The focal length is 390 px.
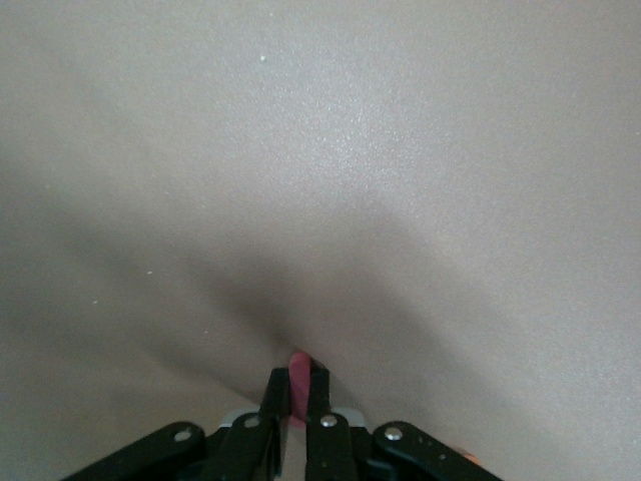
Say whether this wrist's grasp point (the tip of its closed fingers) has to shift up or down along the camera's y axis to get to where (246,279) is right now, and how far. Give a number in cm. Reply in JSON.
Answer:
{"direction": "up", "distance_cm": 4.9}

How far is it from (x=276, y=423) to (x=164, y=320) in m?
0.063

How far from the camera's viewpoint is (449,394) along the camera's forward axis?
0.514ft

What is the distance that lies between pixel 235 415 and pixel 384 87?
0.453 ft

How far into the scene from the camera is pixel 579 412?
0.517 feet

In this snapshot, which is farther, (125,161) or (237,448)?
(125,161)

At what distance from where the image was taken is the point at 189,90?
144 mm

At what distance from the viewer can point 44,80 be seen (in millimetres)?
144

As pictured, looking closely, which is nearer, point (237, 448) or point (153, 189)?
point (237, 448)

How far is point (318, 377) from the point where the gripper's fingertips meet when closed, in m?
0.019

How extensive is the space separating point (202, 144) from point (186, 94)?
0.019 m

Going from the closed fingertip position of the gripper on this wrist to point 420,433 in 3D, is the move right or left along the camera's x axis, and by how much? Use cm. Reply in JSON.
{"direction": "right", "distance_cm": 3.8}

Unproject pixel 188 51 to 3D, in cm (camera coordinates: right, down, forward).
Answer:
(-5.0, -7.2, 14.3)

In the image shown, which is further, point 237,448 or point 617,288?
point 617,288

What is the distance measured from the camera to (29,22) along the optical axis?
0.465ft

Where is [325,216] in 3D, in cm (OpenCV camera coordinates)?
(0.1, -1.1, 14.9)

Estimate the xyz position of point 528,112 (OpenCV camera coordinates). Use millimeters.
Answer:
(77, -50, 145)

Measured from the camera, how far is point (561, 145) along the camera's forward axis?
146 mm

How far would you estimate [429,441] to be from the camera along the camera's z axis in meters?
0.107

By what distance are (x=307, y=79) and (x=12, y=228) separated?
128 mm

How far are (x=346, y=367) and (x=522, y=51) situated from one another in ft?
0.451

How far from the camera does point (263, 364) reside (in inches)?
6.13

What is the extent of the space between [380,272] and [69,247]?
12.2 cm

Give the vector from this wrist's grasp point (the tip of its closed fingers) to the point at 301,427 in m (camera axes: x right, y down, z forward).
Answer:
(0.002, 0.009, -0.013)

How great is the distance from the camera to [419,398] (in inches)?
6.18
